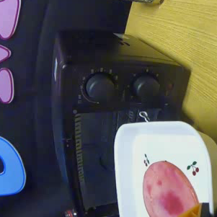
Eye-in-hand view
Which of these is closer to the viewer: point (39, 117) or point (153, 65)?
Point (153, 65).

What depth does the camera see the black toaster oven at (110, 57) at? I need it in centimeters. A rough figure will do.
Approx. 31 cm.

Can you tell how far point (216, 14) is from the camera? I need it in centimeters. A rough figure will do.
Approx. 28 cm.

Farther one, point (50, 103) or point (156, 94)?
Point (50, 103).

